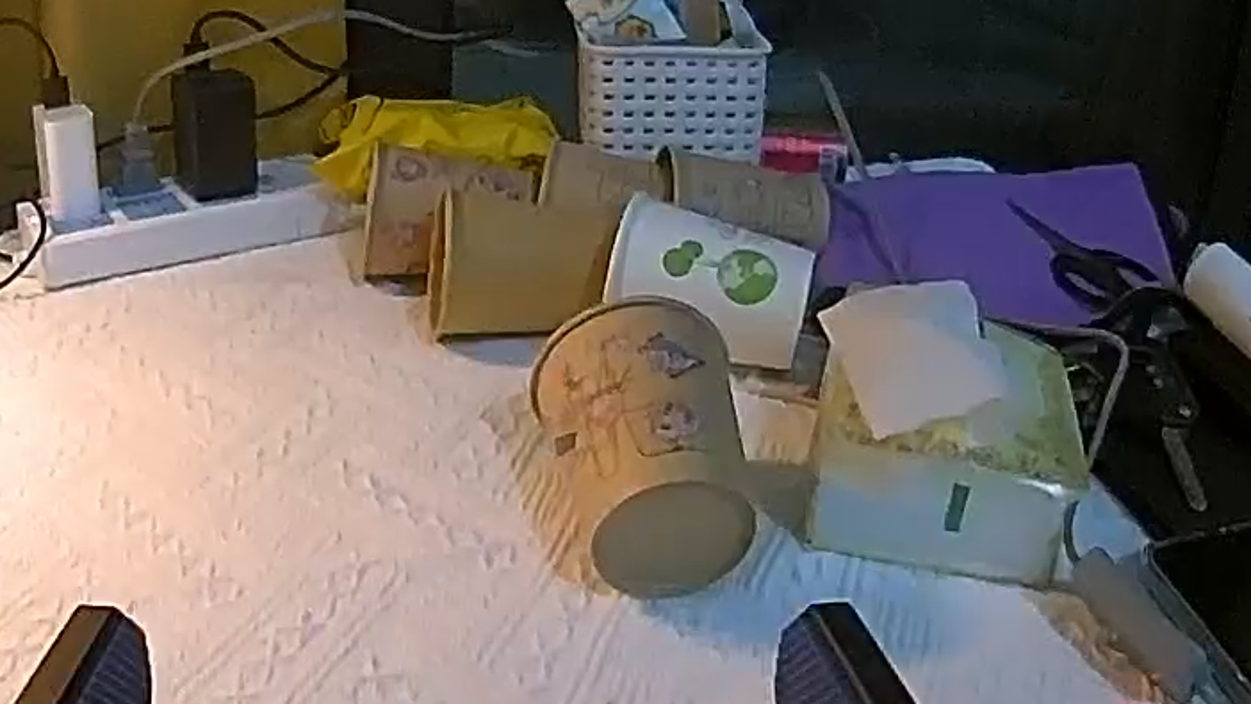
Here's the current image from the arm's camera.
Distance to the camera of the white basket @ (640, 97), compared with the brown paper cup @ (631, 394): farther.
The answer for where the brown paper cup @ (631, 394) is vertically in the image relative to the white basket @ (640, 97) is down.
